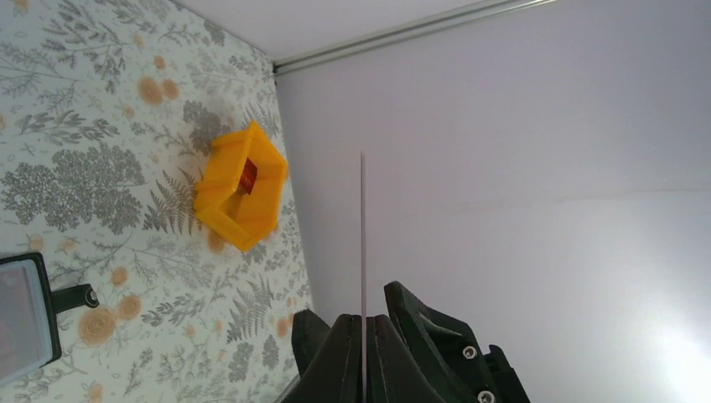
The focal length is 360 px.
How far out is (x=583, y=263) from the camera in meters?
0.763

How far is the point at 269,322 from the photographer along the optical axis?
0.689m

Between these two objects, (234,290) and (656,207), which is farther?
(656,207)

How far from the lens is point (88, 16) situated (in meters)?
0.426

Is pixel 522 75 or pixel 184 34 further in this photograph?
pixel 522 75

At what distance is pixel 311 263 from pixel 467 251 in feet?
1.279

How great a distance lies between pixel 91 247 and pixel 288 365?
468 mm

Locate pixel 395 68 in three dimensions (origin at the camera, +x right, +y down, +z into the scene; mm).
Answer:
(89, -306, 842)

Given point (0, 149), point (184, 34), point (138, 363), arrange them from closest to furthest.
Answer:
point (0, 149), point (138, 363), point (184, 34)

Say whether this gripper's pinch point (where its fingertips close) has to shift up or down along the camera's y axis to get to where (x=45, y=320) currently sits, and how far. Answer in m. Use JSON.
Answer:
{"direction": "down", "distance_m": 0.077}

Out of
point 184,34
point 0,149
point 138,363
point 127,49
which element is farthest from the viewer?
point 184,34

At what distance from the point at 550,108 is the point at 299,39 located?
560 mm

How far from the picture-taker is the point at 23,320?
12.34 inches

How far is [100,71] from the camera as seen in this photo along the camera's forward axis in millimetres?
429

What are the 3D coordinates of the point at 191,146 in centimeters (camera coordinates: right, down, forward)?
(-25.6, -8.3, 55.9)

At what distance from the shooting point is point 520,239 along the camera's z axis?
798 mm

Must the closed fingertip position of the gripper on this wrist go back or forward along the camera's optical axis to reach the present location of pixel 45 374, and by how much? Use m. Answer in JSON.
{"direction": "forward", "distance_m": 0.240}

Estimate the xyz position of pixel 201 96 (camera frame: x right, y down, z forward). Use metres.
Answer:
(-0.257, -0.171, 0.598)

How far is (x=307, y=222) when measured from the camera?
936 millimetres

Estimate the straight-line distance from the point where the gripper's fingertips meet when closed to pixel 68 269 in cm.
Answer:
40.2

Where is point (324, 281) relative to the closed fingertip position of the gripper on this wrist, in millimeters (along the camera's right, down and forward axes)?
(-87, 175, 844)

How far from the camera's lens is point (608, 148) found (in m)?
0.735

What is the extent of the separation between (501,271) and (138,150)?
0.737m

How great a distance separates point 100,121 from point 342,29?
0.525 m

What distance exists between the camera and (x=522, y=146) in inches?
30.77

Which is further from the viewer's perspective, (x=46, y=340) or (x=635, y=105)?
(x=635, y=105)

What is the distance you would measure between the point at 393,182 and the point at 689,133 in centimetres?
58.8
